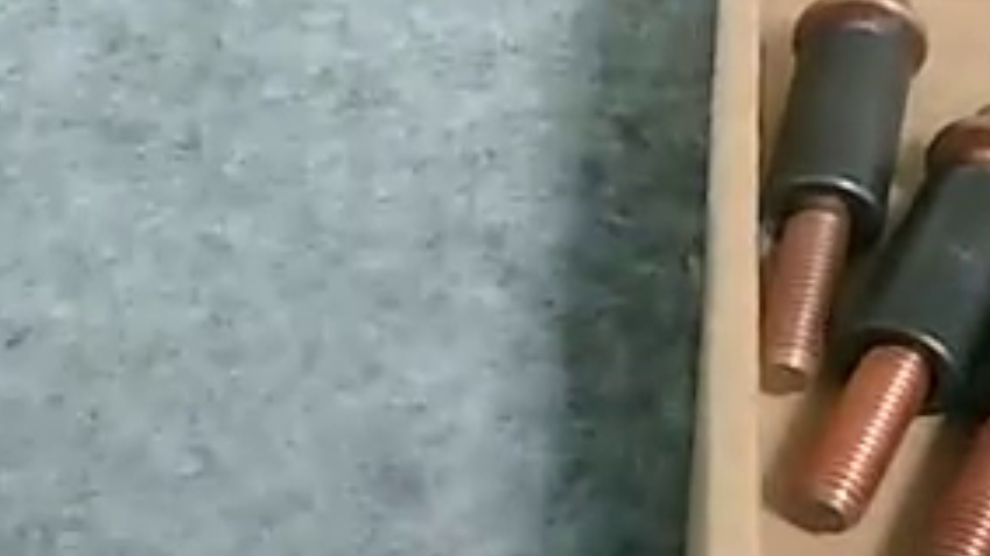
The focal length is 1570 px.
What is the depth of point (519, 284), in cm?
24.6
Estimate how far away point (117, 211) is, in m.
0.261
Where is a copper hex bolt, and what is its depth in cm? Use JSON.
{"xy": [862, 43], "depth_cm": 24.8}
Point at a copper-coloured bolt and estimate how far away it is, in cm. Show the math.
Location: (963, 239)
Endpoints: (865, 293), (975, 346)
Apparent span = sqrt((975 - 865)**2 + (346 - 293)**2) = 122 px
Physical span ~ 1.6 cm
Distance from the camera = focal length * physical span / apparent span = 1570 * 1.6 / 122 = 20.6 cm
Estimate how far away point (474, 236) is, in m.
0.253
